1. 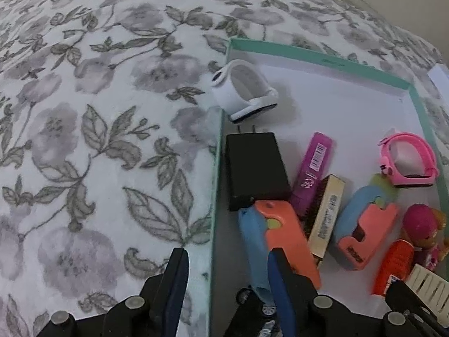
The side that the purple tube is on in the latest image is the right.
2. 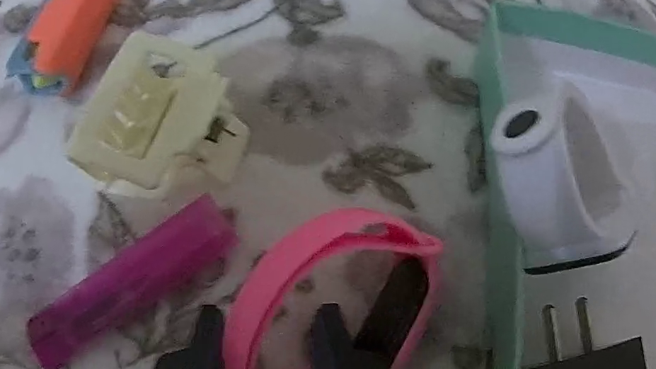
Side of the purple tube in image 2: left.
